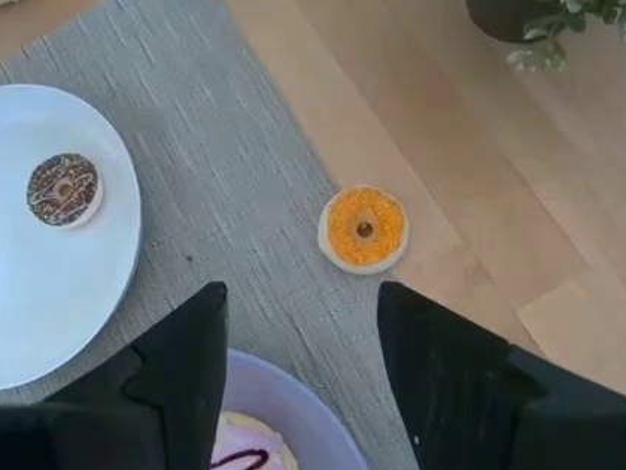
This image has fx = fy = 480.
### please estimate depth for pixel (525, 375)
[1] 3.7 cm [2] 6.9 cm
[2] 6.9 cm

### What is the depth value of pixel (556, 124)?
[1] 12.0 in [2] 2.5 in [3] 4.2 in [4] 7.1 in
[1] 12.0 in

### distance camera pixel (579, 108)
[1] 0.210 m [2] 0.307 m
[2] 0.307 m

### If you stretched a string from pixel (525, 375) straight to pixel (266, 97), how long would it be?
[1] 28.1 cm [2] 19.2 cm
[1] 28.1 cm

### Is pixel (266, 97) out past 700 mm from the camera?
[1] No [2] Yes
[1] No

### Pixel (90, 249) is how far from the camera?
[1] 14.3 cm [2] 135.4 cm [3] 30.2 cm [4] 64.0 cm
[3] 30.2 cm

